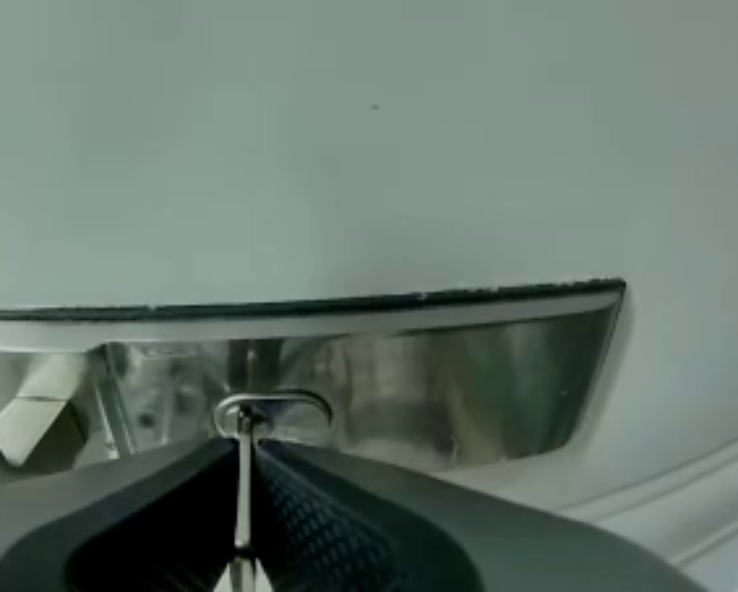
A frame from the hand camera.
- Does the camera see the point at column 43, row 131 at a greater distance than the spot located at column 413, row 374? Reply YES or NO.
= NO
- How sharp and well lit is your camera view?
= The view is rather soft and dim, with a slight greenish tint.
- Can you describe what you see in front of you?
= Two dark gripper fingers point towards a rounded metal loop and a thin metal piece, in front of a shiny metallic panel set in a smooth, pale surface.
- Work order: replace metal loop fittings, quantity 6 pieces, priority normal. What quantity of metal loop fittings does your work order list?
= The work order lists 6 pieces.
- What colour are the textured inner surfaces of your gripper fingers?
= Black
